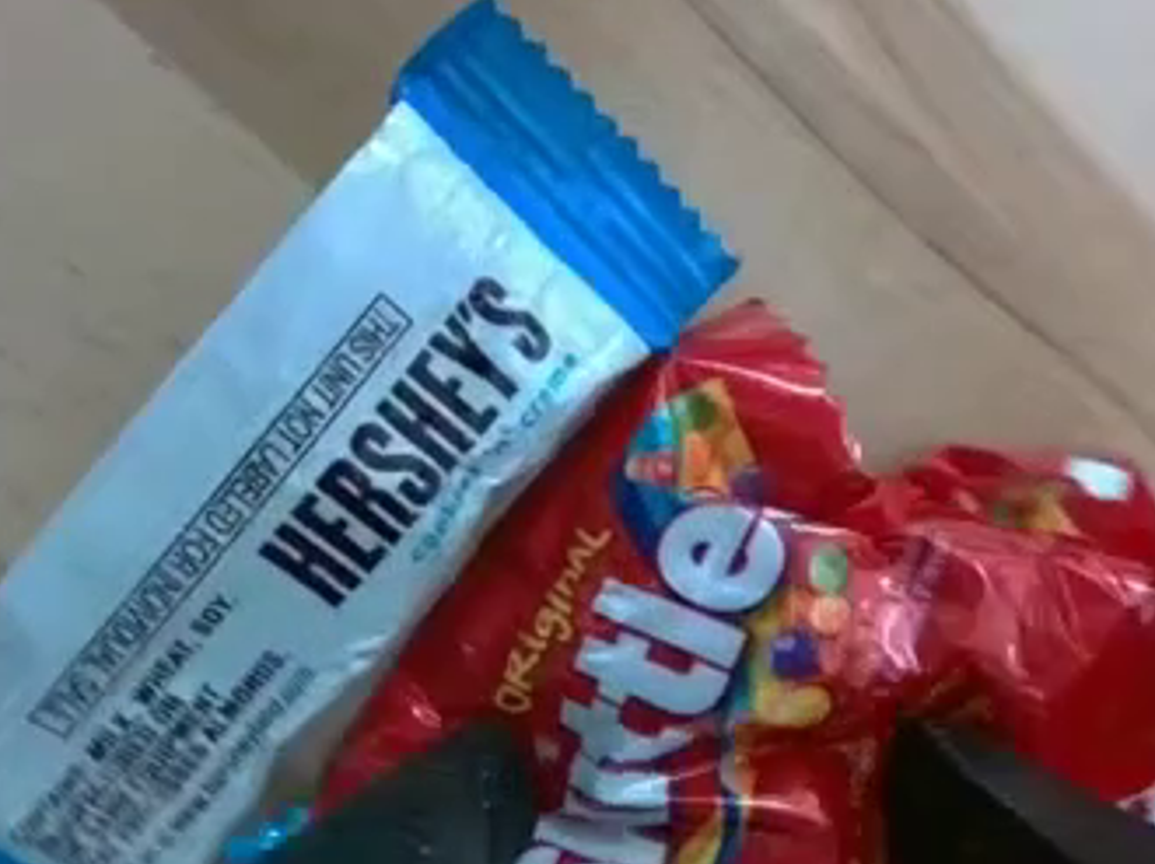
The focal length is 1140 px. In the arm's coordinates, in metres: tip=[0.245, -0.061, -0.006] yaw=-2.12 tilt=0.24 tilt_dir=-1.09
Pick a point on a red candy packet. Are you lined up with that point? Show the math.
Red candy packet: at (719, 603)
Where the gripper would land: (729, 785)
Error right in the image: about -0.002 m
Error up in the image: about 0.019 m
Image right, in the arm's axes = (cos(yaw), sin(yaw)) = (cos(-2.12), sin(-2.12)) = (-0.522, -0.853)
Image up, in the arm's axes = (-sin(yaw), cos(yaw)) = (0.853, -0.522)
Move = error right * image right + error up * image up = -0.002 * (-0.522, -0.853) + 0.019 * (0.853, -0.522) = (0.017, -0.008) m
Target = tip + move = (0.245, -0.061) + (0.017, -0.008) = (0.262, -0.069) m
Distance to move = sqrt(0.017^2 + (-0.008)^2) = 0.019 m
Lined up (within 0.02 m)? 0.019 < 0.02, so yes
